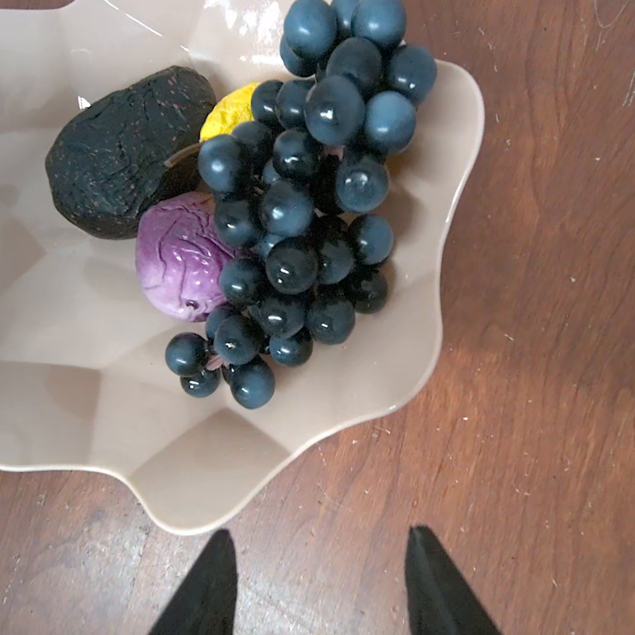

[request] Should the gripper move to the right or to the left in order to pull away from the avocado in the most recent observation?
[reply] right
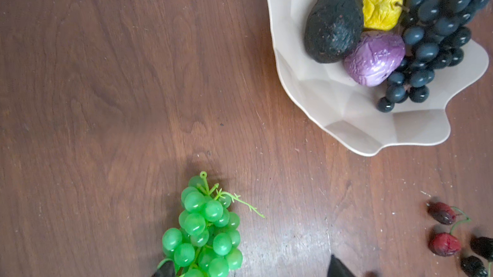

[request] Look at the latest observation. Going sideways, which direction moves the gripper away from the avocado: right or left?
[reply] left
